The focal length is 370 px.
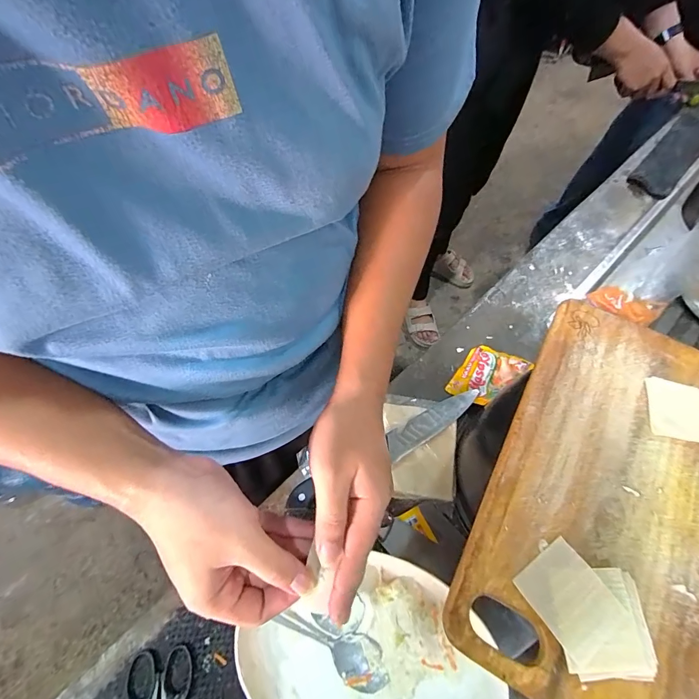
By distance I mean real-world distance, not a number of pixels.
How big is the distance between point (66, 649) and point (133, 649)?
98.9 centimetres

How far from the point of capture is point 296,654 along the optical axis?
0.35m

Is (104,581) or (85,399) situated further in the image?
(104,581)

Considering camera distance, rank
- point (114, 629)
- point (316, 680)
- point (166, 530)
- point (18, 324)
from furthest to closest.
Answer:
point (114, 629), point (316, 680), point (166, 530), point (18, 324)

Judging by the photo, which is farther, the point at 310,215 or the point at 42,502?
the point at 42,502

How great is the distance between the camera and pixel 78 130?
0.482 feet

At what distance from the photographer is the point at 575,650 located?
222mm

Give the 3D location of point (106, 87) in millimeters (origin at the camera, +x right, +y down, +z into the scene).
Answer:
(-86, -93, 136)

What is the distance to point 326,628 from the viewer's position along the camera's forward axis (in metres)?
0.35

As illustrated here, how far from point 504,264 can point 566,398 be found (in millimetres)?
1540

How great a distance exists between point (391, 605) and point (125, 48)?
43.4cm

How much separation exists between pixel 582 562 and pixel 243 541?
0.23 m

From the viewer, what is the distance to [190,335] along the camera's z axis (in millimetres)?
241

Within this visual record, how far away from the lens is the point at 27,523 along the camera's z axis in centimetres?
115.4

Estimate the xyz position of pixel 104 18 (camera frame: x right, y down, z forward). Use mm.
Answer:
(-78, -105, 123)

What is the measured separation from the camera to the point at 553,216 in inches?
68.16

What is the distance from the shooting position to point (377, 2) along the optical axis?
6.60 inches

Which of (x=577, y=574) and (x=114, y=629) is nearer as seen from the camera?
(x=577, y=574)

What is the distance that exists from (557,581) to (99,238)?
33.3 cm

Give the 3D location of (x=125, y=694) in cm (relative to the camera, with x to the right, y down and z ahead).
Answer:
(-20.1, 31.0, 33.1)

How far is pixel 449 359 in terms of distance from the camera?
1.671 ft

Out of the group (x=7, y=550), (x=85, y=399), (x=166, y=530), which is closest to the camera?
(x=166, y=530)

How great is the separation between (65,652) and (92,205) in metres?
1.36
